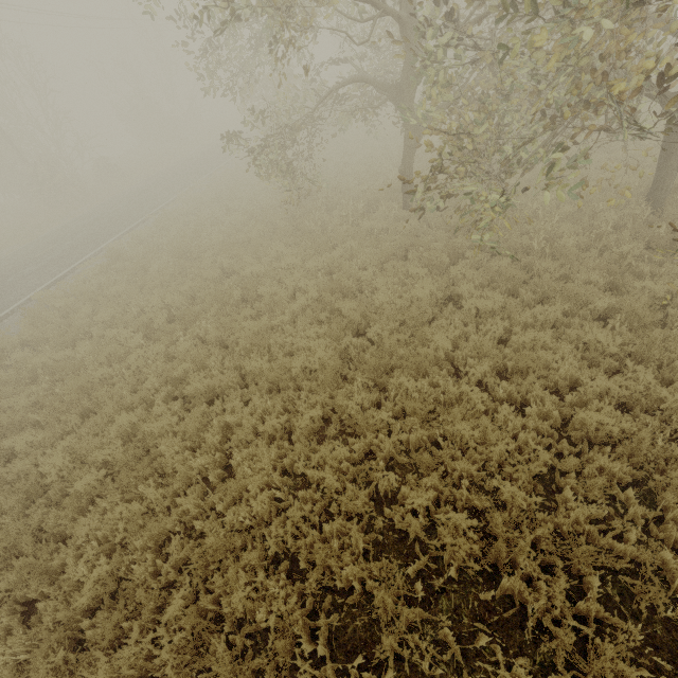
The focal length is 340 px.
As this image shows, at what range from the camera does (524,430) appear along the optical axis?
16.8 feet

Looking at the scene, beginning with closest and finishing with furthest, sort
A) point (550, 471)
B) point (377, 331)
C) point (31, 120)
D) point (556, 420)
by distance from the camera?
point (550, 471)
point (556, 420)
point (377, 331)
point (31, 120)

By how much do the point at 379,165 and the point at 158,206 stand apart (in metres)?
13.0

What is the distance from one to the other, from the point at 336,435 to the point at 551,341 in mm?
4341

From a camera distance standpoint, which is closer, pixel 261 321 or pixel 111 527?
pixel 111 527

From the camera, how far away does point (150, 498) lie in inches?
209

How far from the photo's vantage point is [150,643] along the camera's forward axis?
4105 millimetres

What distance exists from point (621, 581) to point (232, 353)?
25.5ft

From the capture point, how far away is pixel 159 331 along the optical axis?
364 inches

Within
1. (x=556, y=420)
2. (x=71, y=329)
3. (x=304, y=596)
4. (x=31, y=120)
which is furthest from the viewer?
(x=31, y=120)

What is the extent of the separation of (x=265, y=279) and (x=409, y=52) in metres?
7.36

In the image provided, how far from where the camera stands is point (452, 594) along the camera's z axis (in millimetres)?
4059

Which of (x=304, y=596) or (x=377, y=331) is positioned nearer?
(x=304, y=596)

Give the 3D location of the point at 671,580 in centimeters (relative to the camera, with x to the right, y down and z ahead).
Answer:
(371, 269, 378)

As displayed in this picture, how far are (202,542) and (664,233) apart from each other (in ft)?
36.6

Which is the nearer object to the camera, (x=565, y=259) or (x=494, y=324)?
(x=494, y=324)

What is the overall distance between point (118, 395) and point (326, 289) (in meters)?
5.48

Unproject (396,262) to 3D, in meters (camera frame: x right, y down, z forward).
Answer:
(1.57, -2.09, 9.21)

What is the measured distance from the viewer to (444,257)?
8.94m

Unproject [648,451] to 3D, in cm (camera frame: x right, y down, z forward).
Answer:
(408, 148, 446)

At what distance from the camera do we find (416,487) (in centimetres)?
496

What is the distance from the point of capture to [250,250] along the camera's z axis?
1202 centimetres
